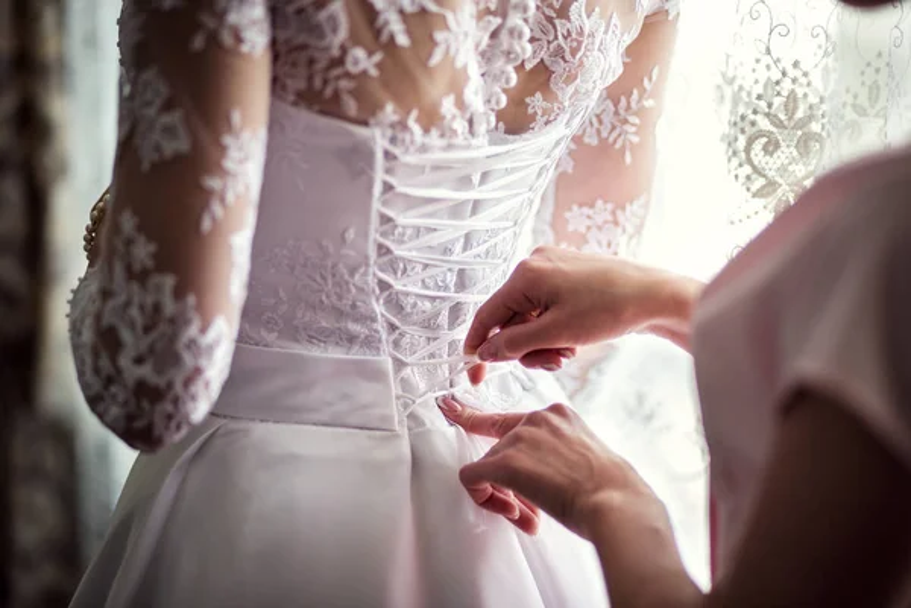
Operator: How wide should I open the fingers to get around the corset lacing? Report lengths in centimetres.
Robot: 9.9 centimeters
